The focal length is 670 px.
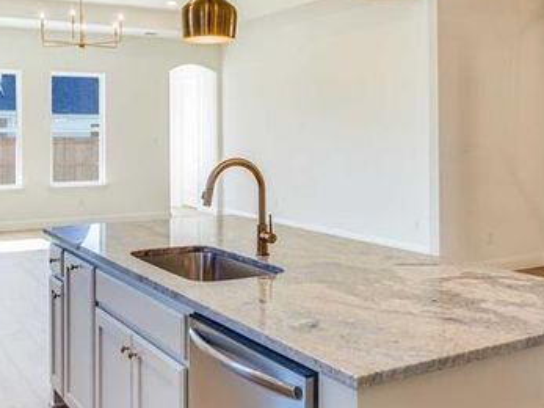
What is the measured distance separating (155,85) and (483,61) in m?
5.09

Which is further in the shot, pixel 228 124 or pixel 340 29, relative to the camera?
pixel 228 124

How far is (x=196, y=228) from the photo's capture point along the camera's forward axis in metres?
3.26

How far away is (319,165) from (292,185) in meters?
0.57

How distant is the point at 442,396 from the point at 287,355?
358 mm

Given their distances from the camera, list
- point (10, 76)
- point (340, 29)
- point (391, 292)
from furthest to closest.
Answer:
1. point (10, 76)
2. point (340, 29)
3. point (391, 292)

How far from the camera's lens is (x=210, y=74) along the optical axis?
400 inches

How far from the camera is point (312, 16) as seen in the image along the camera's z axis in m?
7.72

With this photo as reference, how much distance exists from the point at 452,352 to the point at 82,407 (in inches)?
76.5

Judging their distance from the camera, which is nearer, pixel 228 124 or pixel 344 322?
pixel 344 322

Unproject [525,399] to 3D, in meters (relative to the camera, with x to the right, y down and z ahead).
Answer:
(0.62, 0.47, 1.75)

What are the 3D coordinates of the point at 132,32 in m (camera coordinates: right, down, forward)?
(-1.95, -2.39, 8.97)

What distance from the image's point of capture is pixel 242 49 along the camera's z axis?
9.06 m

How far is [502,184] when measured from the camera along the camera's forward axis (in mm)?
6590

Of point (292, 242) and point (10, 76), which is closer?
point (292, 242)

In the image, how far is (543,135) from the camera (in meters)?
6.88

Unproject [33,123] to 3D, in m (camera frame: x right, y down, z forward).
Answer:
(-3.29, -1.12, 8.95)

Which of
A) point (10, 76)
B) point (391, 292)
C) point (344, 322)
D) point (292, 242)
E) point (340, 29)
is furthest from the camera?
point (10, 76)

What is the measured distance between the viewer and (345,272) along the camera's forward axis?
2.34 meters

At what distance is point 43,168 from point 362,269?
7612 mm

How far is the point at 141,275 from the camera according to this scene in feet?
7.25

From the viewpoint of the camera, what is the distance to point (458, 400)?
64.0 inches

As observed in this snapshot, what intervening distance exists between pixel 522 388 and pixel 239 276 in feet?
3.99
